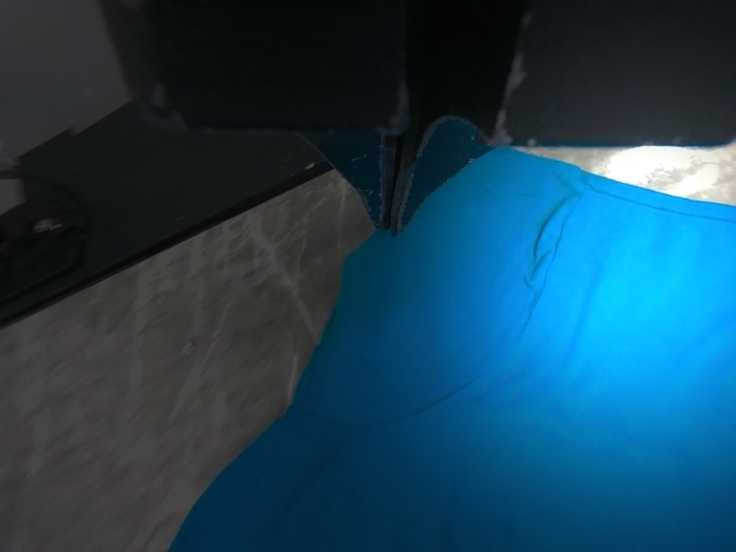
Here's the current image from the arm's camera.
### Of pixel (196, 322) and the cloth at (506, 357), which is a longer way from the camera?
pixel (196, 322)

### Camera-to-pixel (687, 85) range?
around 0.031 metres

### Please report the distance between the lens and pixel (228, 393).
around 0.299 metres

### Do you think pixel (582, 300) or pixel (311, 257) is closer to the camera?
pixel (582, 300)

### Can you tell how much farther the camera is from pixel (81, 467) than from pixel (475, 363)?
around 0.083 metres

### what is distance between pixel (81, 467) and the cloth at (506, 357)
around 0.319 metres

